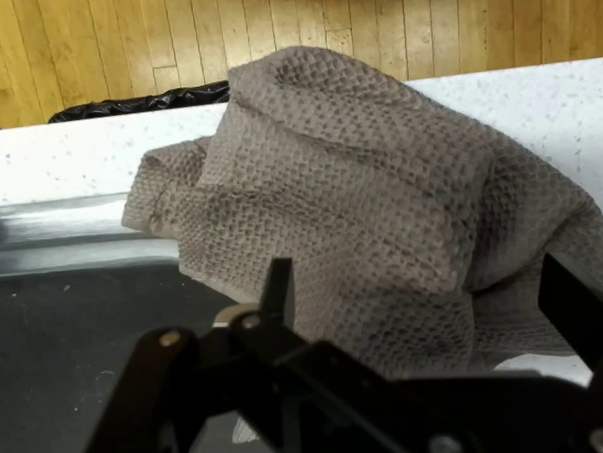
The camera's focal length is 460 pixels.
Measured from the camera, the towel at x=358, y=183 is 0.176 metres away.
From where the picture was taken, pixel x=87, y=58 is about 1.115 metres away.
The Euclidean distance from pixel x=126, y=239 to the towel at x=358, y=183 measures 0.128 metres.
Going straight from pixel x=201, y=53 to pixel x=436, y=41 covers 0.527 metres.
